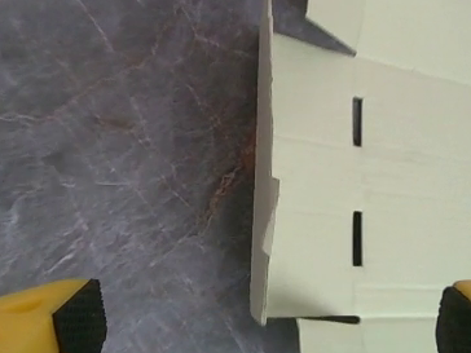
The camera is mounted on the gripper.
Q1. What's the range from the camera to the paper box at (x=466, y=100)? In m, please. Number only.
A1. 0.234

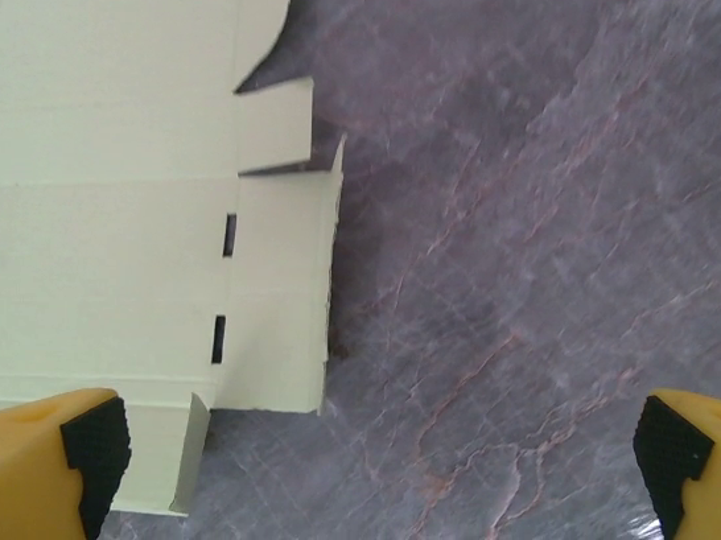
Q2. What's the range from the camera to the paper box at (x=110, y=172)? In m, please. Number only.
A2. 0.248

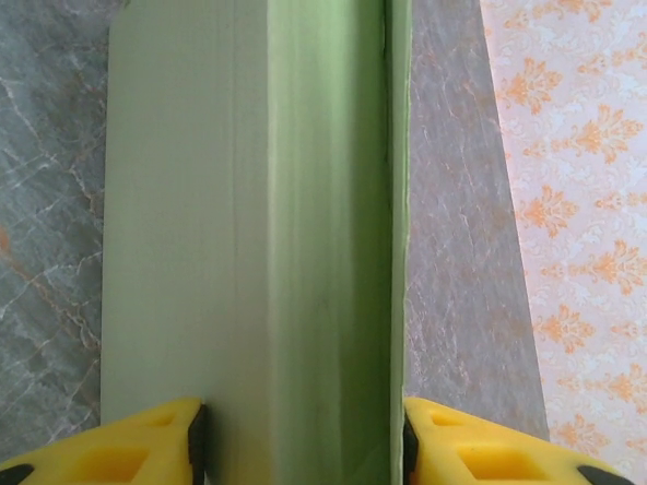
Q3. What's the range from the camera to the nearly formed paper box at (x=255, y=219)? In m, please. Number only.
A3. 0.083

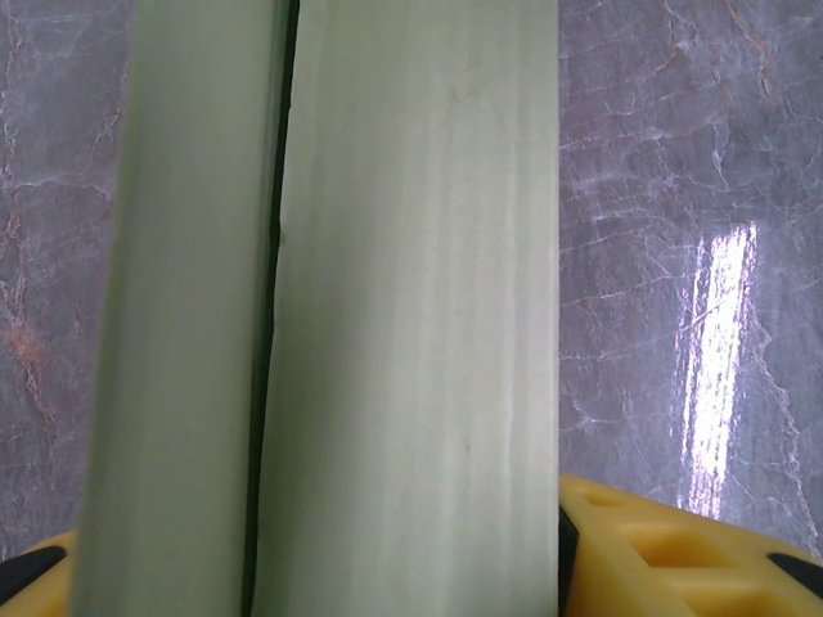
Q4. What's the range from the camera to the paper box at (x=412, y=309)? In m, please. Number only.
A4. 0.067

